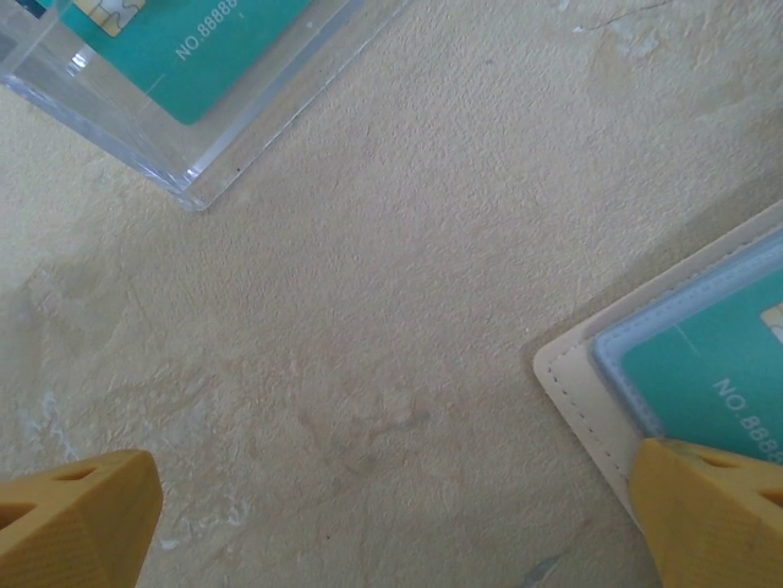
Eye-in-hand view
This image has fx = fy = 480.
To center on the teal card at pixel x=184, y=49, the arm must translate left.
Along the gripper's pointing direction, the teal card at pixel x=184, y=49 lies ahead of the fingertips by 5.0 centimetres.
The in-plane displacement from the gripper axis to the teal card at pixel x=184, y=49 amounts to 4.7 centimetres left and 7.4 centimetres up.
